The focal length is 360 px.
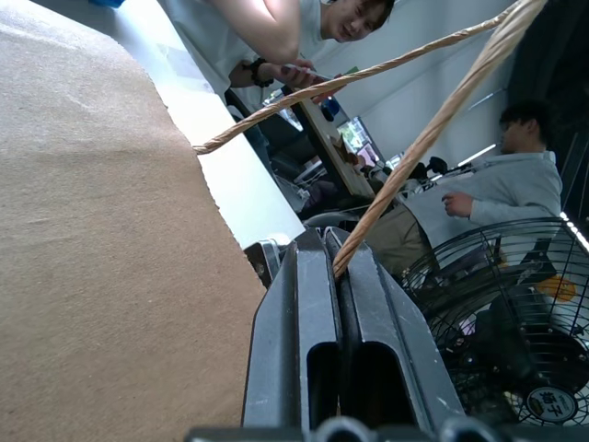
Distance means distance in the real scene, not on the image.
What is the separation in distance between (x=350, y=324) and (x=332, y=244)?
0.023m

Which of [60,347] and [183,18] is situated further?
[183,18]

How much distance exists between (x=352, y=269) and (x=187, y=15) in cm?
87.1

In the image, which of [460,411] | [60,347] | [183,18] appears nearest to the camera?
[460,411]

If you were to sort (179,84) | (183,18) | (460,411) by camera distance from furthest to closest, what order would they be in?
(183,18)
(179,84)
(460,411)

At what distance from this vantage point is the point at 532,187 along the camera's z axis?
3.387ft

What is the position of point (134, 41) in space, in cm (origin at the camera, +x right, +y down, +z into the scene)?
(-20.7, -23.2, 46.9)

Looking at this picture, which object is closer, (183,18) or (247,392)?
(247,392)

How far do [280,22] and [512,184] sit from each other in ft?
2.560

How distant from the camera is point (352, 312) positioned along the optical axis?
6.7 centimetres

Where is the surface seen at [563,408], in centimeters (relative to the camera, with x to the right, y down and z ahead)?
(34.0, 23.8, 46.1)

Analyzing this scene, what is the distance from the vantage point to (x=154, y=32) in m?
0.540

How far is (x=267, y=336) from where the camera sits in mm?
63

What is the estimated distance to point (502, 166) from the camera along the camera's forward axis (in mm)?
1087

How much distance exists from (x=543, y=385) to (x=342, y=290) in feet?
1.810

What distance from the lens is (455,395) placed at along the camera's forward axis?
57 mm

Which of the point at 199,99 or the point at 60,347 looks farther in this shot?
the point at 199,99

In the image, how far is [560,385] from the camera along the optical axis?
470 mm

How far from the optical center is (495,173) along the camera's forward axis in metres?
1.089

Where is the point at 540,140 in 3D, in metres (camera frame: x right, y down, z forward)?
(0.724, -0.240, 1.074)

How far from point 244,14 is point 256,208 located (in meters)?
0.494

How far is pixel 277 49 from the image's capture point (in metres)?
0.848

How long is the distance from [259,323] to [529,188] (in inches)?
46.65
